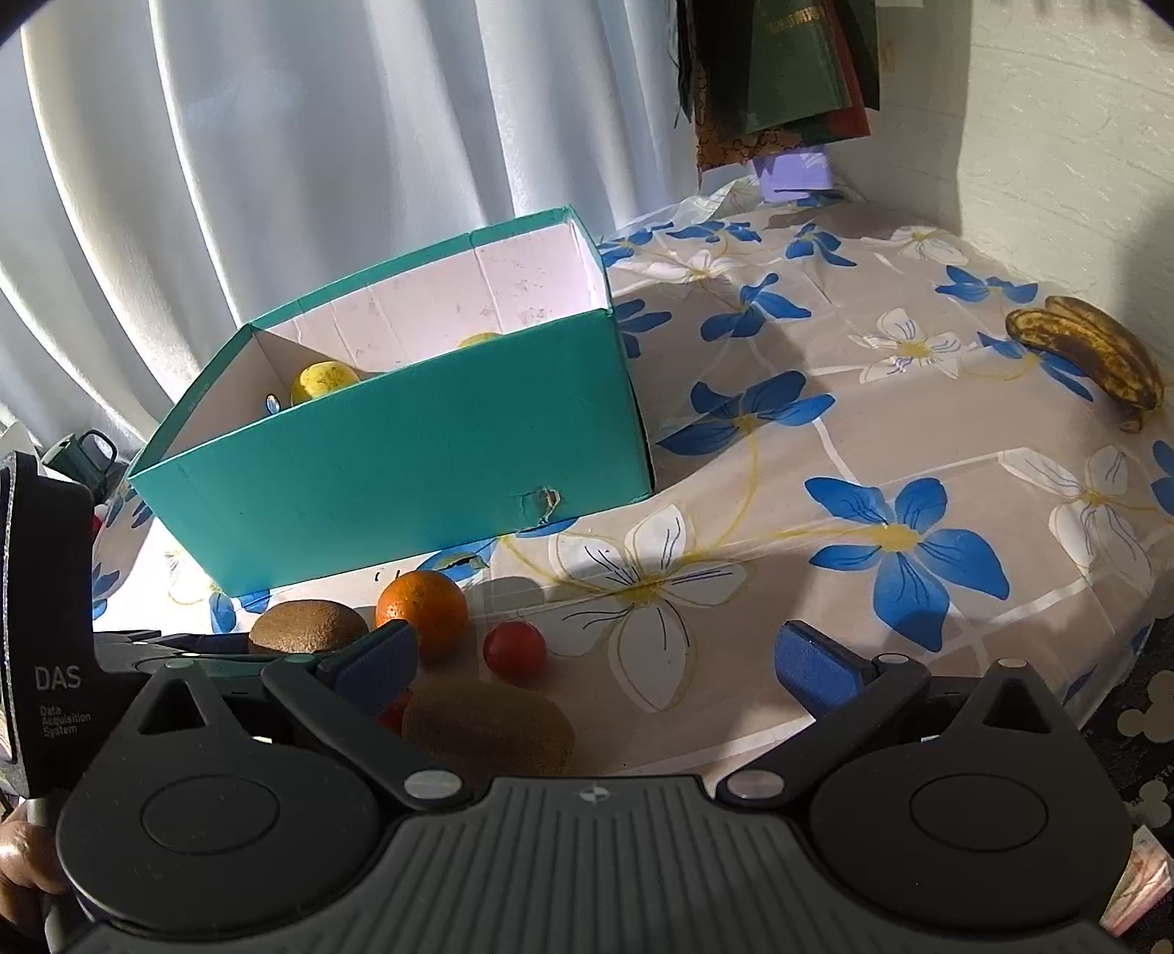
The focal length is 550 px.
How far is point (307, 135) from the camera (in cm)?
41.9
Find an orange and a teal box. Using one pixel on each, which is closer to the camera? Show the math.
Orange: at (422, 597), depth ~ 22.0 cm
Teal box: at (511, 428), depth ~ 24.3 cm
Compare the depths: 22.0 < 24.3
Answer: orange
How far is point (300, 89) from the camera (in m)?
0.382
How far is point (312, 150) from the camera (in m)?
0.432
